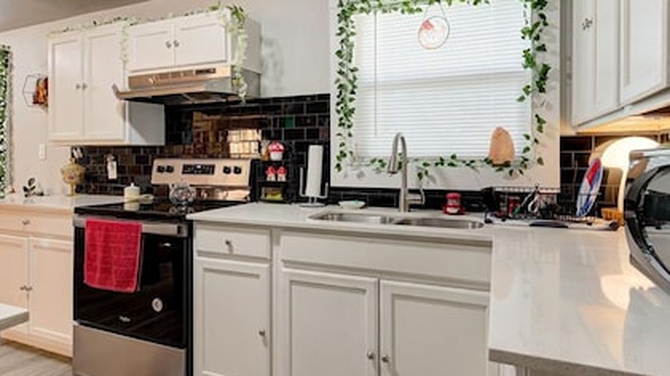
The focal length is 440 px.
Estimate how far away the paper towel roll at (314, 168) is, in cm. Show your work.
Endpoints: (315, 144), (312, 199)
True size ~ 32.0 cm
Apparent size = sqrt((315 - 312)**2 + (199 - 144)**2) = 55 px
Depth = focal length * true size / apparent size = 440 * 32.0 / 55 = 256.0 cm
